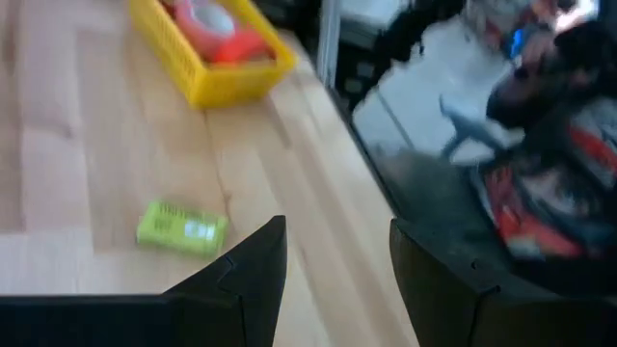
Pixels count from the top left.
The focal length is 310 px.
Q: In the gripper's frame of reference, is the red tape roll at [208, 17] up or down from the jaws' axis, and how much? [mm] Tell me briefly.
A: The gripper should go 95 millimetres up.
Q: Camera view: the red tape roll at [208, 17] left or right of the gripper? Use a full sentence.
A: In this image, the red tape roll at [208, 17] sits on the gripper's left.
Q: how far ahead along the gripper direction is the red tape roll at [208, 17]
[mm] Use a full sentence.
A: The red tape roll at [208, 17] lies ahead of the gripper tips, along the gripper axis, by 220 millimetres.
